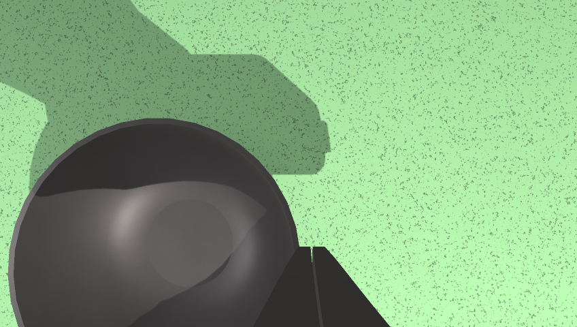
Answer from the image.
From this vantage point, how far off is the surface at 194,176?
=> 21.7 centimetres
Depth to the bowl near 150,232, please.
=> 22.1 centimetres
Range to the surface at 309,14?
=> 23.3 centimetres
camera to the surface at 296,117 distance pls
=> 22.8 centimetres
I'd like the distance from the camera to the surface at 340,135.
=> 22.7 centimetres
Depth to the surface at 531,244, please.
=> 22.0 centimetres
the camera and the surface at 352,181 more than 50 centimetres apart? Answer yes or no.
=> no
